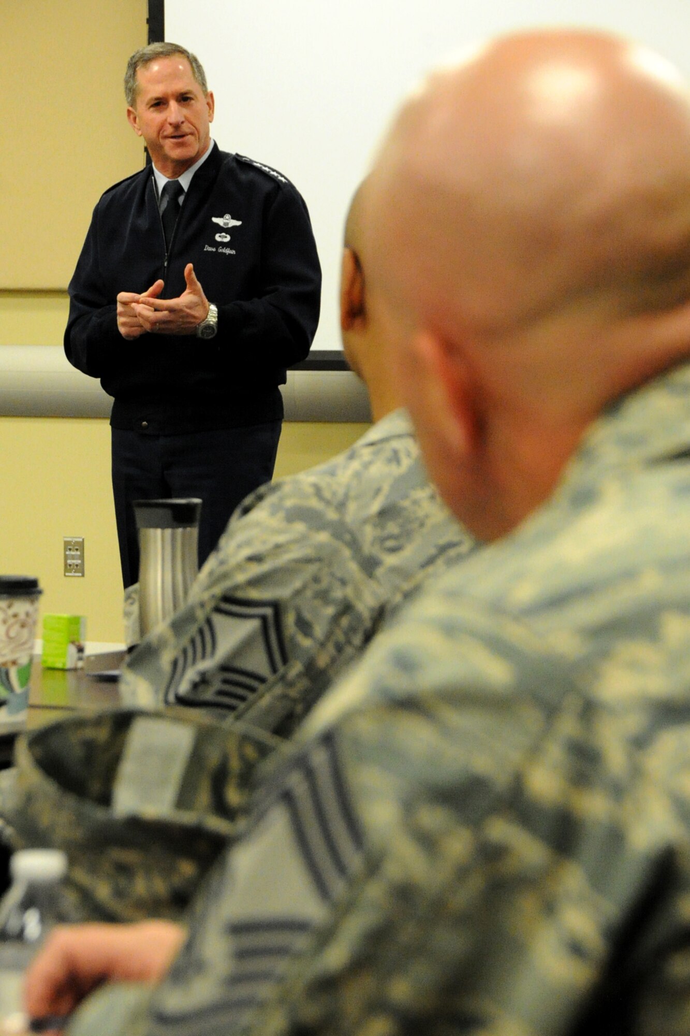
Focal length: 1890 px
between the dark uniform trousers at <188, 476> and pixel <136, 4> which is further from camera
Pixel <136, 4>, by depth.
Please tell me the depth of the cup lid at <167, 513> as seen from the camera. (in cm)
Roughly 260.4 cm from the viewpoint.
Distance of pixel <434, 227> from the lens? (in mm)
Somewhere near 1327 mm.
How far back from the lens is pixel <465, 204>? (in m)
It's roughly 1.314 m from the lens.
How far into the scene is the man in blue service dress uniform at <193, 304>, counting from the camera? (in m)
The depth is 3.744 m.
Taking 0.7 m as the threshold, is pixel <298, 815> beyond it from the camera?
yes
